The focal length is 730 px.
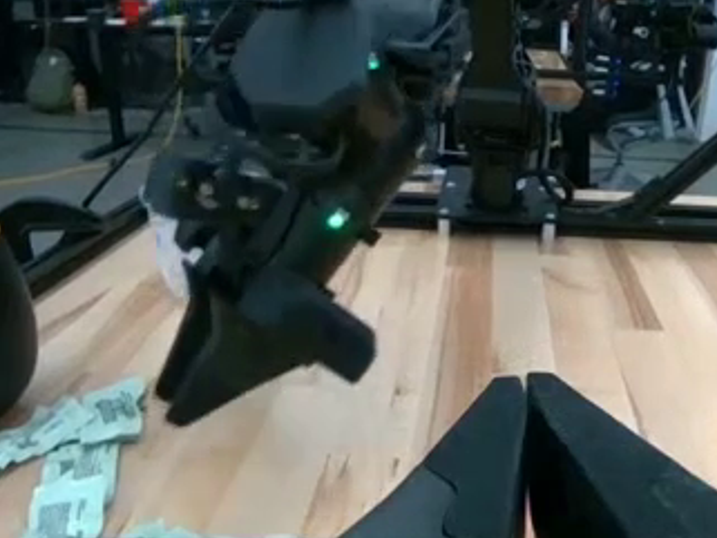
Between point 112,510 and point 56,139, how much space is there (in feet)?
14.328

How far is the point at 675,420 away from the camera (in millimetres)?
423

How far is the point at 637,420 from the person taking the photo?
1.394 feet

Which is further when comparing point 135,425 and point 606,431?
point 135,425

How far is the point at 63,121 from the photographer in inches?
189.44

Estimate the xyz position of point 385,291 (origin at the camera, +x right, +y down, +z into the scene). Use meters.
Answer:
(0.024, 0.019, 0.618)

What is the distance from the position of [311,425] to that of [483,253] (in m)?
0.323

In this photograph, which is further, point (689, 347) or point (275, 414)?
point (689, 347)

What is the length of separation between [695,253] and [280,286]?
0.511 meters

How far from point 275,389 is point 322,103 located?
0.215m

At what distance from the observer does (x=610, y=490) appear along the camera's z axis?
2.58 inches

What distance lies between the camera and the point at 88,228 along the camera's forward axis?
70.2 cm

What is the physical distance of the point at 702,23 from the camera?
1.931m

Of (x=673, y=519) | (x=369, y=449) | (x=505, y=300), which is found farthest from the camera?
(x=505, y=300)

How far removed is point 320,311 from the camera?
33.8cm

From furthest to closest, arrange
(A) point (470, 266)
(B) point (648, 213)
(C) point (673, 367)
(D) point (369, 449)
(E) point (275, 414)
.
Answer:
1. (B) point (648, 213)
2. (A) point (470, 266)
3. (C) point (673, 367)
4. (E) point (275, 414)
5. (D) point (369, 449)

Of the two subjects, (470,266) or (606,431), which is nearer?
(606,431)

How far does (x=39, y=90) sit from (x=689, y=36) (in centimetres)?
399.9

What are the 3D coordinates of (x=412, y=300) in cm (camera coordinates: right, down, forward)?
(4.6, 2.6, 59.7)

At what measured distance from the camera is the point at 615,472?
0.069 meters

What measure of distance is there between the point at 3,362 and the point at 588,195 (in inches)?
24.67

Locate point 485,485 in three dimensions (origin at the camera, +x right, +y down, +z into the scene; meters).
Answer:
(0.012, 0.021, 0.068)

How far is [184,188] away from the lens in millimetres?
349
